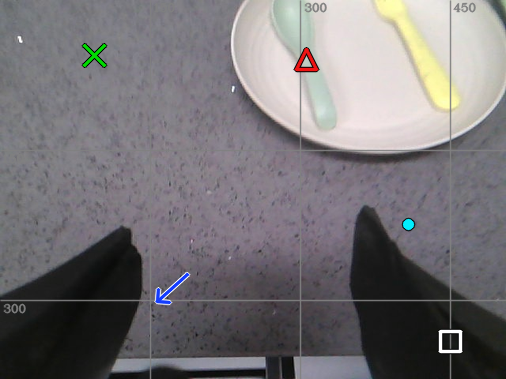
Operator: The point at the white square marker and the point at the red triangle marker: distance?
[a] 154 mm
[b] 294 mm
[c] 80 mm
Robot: b
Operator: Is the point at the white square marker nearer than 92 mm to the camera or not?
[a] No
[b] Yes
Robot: b
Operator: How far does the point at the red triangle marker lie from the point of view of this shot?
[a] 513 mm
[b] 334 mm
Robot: b
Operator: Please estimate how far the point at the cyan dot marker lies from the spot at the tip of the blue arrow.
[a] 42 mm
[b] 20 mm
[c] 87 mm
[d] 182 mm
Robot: d
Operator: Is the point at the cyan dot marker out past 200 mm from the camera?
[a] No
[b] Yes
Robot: b
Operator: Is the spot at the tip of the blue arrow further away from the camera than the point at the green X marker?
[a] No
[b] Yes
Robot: a
